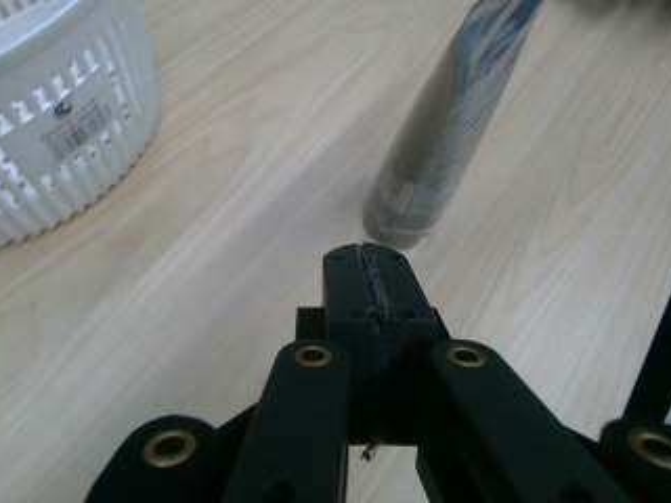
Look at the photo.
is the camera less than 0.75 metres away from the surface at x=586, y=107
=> Yep
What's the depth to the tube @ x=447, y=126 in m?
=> About 0.173 metres
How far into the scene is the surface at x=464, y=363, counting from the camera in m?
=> About 0.072 metres
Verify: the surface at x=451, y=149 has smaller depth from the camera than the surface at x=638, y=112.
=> Yep
